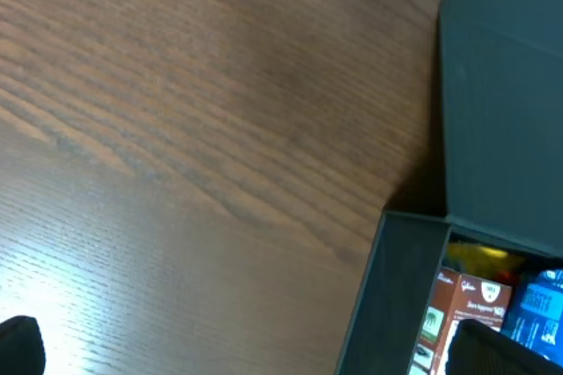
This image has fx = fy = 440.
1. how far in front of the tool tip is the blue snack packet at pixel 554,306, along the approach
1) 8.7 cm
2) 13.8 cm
2)
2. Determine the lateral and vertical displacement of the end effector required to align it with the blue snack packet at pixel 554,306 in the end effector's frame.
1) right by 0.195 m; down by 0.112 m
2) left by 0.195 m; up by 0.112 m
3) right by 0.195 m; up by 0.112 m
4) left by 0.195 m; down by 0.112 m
1)
